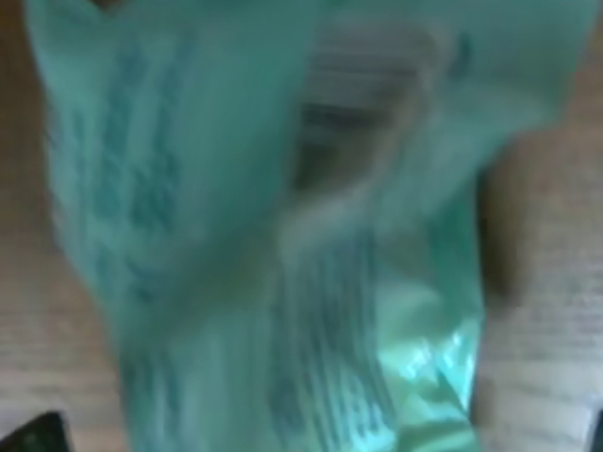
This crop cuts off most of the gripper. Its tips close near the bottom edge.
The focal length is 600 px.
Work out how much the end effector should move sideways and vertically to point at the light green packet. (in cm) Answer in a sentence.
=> Aiming the tool tip at the light green packet without moving forward requires 0.4 cm to the left and 5.5 cm up.
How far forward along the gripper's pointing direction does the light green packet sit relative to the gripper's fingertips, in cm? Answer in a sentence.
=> Along the tool axis, the light green packet sits beyond the tool tip by 0.6 cm.
